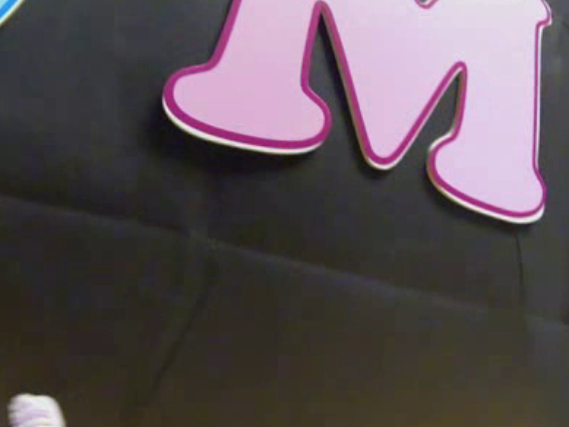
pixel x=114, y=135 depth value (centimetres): 29.0
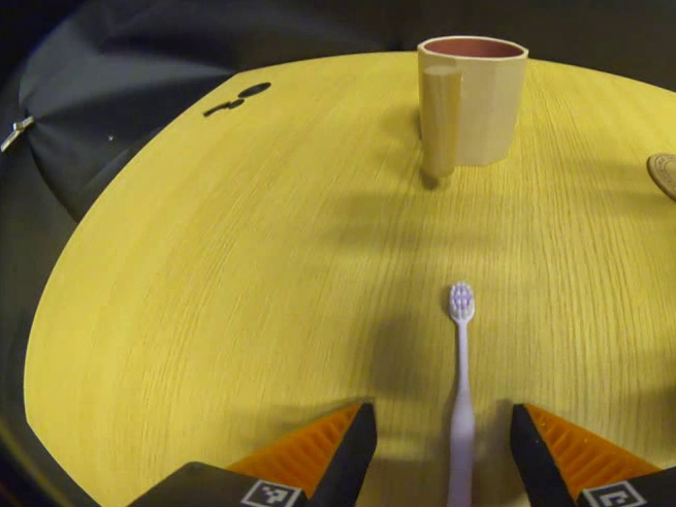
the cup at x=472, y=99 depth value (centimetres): 17.8
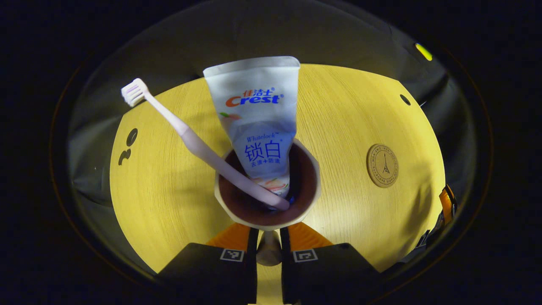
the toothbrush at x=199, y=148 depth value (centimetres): 7.1
